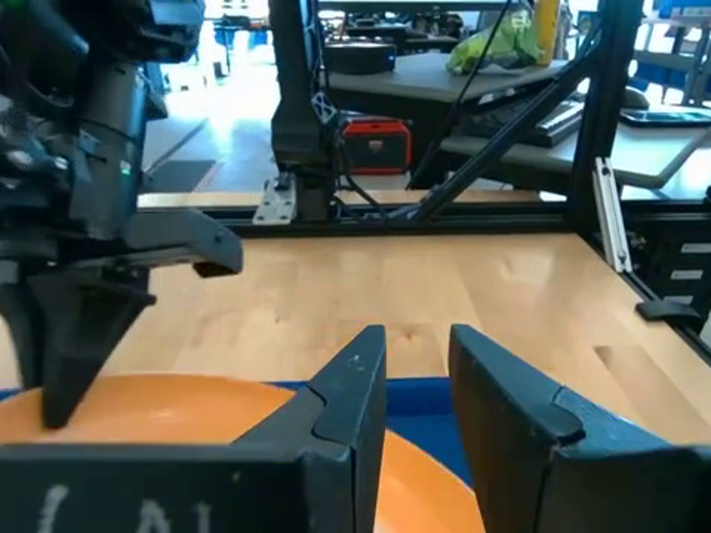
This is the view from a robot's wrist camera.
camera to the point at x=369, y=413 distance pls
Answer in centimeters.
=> Roughly 7.2 centimeters
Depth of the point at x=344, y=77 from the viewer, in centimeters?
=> Roughly 97.0 centimeters
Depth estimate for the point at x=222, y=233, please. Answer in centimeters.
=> Roughly 24.9 centimeters
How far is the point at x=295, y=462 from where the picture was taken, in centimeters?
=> Roughly 3.5 centimeters
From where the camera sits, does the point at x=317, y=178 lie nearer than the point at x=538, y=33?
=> Yes
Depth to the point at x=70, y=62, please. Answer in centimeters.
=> Roughly 24.4 centimeters
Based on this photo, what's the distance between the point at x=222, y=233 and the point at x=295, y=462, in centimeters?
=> Roughly 22.6 centimeters
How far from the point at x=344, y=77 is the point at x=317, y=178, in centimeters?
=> Roughly 42.7 centimeters
